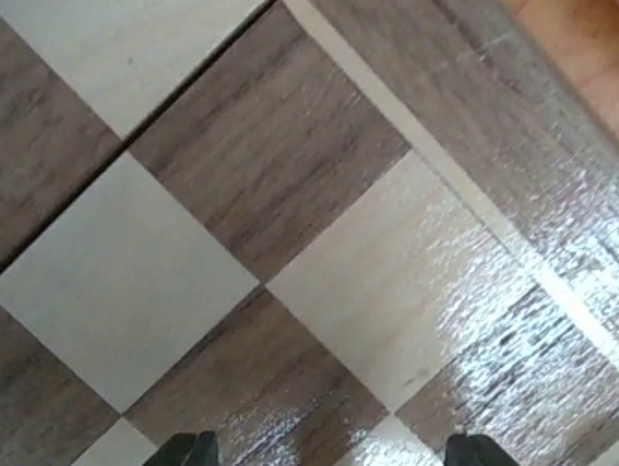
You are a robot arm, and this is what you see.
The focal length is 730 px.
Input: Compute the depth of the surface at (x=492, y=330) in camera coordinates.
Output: 11.3 centimeters
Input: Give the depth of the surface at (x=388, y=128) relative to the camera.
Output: 10.7 centimeters
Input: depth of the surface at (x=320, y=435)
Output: 11.6 centimeters
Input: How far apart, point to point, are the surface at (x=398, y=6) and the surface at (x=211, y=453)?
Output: 6.6 centimeters
